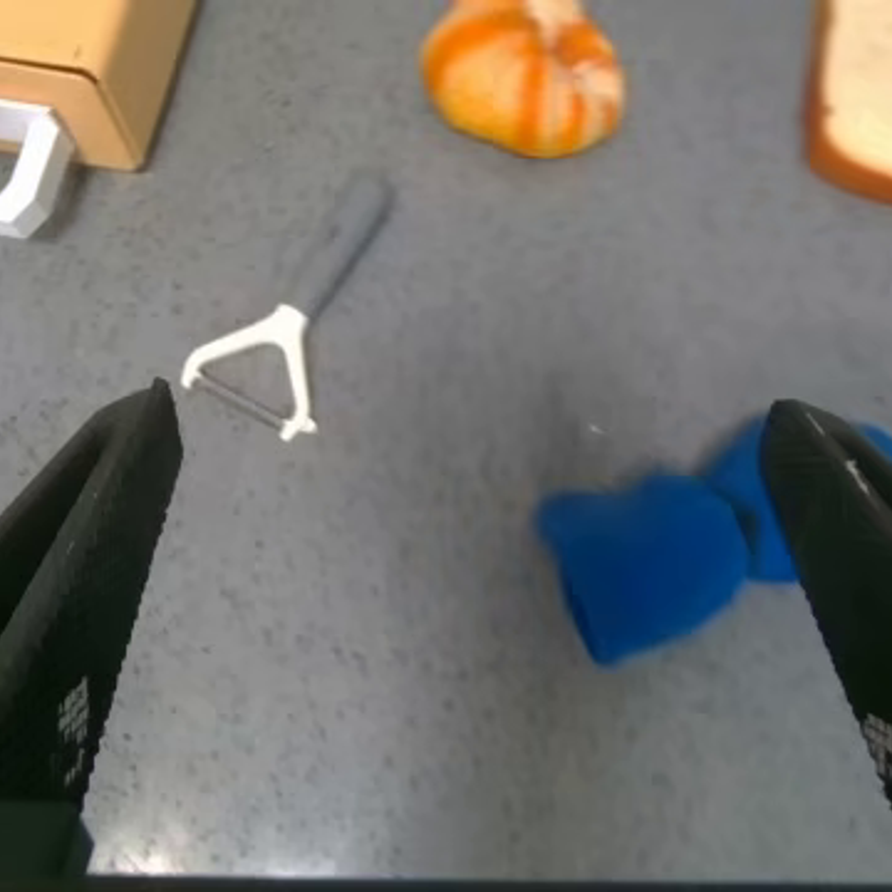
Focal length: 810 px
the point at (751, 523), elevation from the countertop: 5cm
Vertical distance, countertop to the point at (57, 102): 6cm
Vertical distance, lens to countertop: 37cm
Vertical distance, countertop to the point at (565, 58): 3cm
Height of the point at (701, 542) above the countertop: 5cm
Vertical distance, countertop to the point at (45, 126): 5cm
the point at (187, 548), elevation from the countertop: 0cm
